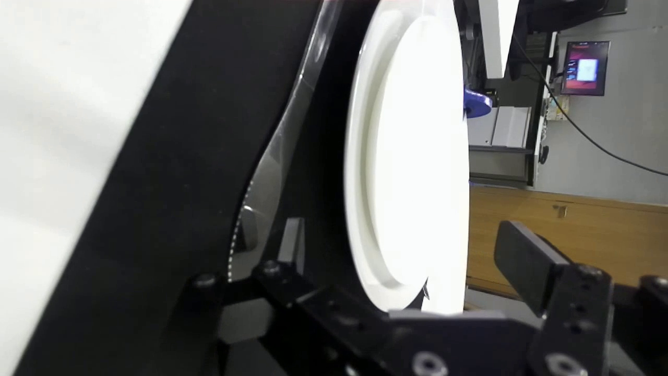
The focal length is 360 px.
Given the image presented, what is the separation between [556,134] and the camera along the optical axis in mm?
3514

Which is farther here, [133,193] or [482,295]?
[482,295]

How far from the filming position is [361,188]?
7.10 inches

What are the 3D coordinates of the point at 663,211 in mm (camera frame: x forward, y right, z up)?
(2977, 2787, -202)

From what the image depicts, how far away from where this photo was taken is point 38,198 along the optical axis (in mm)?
89

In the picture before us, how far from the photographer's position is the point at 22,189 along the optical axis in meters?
0.086

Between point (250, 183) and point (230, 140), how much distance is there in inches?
0.79

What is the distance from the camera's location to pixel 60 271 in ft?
0.312

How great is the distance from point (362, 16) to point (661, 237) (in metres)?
3.865

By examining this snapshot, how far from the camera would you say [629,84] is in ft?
11.022

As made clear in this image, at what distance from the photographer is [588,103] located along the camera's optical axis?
3.483 metres

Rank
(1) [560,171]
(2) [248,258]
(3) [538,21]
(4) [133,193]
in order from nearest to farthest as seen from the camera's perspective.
1. (4) [133,193]
2. (2) [248,258]
3. (3) [538,21]
4. (1) [560,171]

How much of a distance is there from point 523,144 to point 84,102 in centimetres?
354.3

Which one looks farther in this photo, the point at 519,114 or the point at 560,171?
the point at 560,171

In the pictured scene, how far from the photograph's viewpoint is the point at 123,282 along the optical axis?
11.0 centimetres

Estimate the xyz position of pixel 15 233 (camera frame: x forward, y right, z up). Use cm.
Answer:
(8.6, -7.5, -1.1)

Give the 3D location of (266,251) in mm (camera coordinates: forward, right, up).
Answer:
(162, -28, -29)

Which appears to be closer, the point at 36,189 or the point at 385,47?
the point at 36,189

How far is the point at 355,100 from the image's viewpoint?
16.6 cm

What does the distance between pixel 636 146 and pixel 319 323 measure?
13.937 feet

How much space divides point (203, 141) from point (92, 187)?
0.039 meters

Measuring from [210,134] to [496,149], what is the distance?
11.585 feet

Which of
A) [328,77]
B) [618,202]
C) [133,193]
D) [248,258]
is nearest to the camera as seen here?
[133,193]
